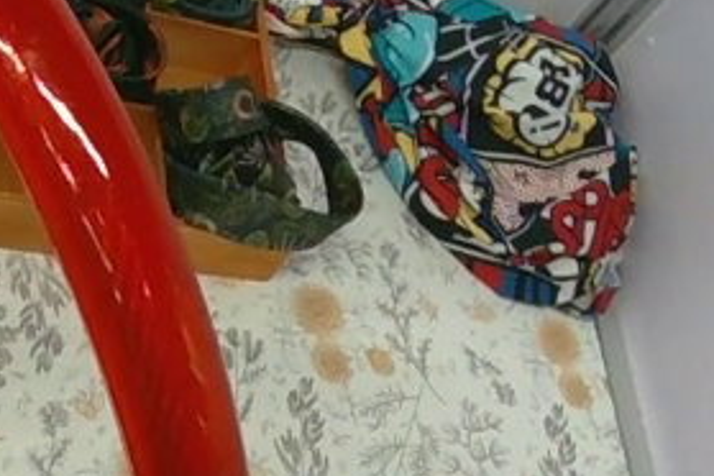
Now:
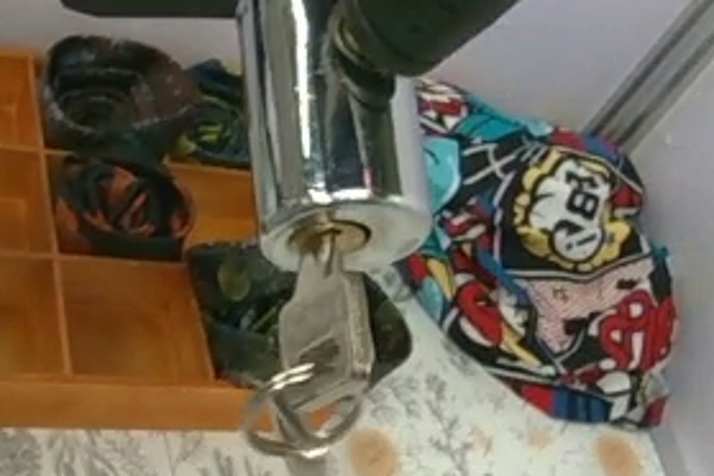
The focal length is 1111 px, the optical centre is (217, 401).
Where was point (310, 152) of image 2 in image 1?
moved
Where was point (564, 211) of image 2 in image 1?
[533, 96]
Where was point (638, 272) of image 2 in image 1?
[600, 164]
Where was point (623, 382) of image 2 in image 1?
[571, 268]
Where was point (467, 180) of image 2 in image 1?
[441, 57]
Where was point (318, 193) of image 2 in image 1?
moved
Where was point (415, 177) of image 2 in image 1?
moved
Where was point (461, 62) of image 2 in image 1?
out of view
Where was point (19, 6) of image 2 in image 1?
out of view
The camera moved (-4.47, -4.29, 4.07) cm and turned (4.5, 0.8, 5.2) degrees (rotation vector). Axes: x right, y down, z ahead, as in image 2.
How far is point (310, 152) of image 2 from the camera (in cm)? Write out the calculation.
In image 1: it moved, so can't triangulate
Depth by eye ≈ 14.7 cm
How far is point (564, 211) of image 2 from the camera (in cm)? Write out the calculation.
In image 1: (533, 96)
Lens distortion: small
Without the rotation = (533, 96) rotated by (-4.5, -0.8, -5.2) degrees = (486, 163)
Disparity in x = 486 − 564 = -78 px
Pixels from centre = 486 − 217 = 269 px
Depth = (focal length × move right − pixels from centre × move ahead) ÷ disparity = (1111 × (-4.47) − 269 × 4.07) ÷ (-78) = (-4966.17 − 1094.83) ÷ (-78) = -6061 ÷ (-78) = 77.7 cm
